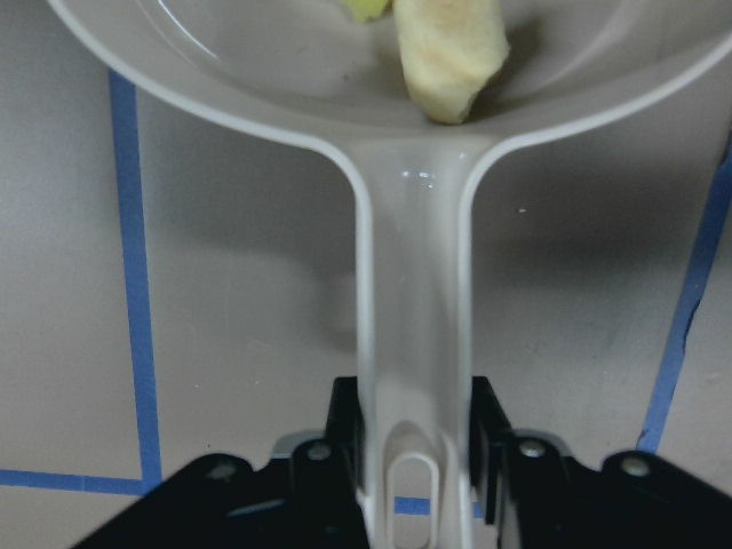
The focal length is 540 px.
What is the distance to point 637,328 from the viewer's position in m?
0.234

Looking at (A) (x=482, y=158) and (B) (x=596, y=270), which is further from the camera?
(B) (x=596, y=270)

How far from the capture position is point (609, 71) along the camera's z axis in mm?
181

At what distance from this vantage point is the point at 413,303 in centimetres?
15.4

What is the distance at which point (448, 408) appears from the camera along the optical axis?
14.7cm

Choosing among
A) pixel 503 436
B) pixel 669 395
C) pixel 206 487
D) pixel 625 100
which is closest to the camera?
pixel 206 487

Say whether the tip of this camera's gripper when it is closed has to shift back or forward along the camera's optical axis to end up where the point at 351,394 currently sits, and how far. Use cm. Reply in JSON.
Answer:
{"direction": "back", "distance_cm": 1.9}

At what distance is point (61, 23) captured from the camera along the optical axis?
0.196 meters

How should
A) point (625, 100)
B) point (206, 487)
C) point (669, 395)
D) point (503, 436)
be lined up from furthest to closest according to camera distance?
point (669, 395), point (625, 100), point (503, 436), point (206, 487)

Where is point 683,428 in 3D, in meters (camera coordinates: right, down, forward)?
(0.145, 0.073, 0.250)

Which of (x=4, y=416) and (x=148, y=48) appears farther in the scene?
(x=4, y=416)

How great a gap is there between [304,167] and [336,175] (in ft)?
0.043

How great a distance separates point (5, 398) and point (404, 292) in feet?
0.686

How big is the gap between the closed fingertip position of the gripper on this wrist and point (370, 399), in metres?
0.026

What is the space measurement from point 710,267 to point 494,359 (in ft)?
0.322

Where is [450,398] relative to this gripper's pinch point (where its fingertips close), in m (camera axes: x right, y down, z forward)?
(0.009, -0.004, -0.012)

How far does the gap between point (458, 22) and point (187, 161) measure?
115mm

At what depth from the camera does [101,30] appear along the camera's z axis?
0.489 ft

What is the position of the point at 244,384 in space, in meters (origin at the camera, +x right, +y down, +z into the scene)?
(-0.060, 0.051, 0.243)

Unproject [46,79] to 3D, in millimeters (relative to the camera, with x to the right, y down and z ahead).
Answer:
(-125, -74, 202)

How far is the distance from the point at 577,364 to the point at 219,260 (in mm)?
163

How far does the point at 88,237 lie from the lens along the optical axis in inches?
8.72

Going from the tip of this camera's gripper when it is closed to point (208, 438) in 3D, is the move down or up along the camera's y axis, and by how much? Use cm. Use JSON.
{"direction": "down", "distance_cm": 4.0}

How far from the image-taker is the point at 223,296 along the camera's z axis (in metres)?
0.230

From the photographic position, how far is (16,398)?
9.70 inches

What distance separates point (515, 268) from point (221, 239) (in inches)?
4.85

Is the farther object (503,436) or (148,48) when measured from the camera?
(148,48)
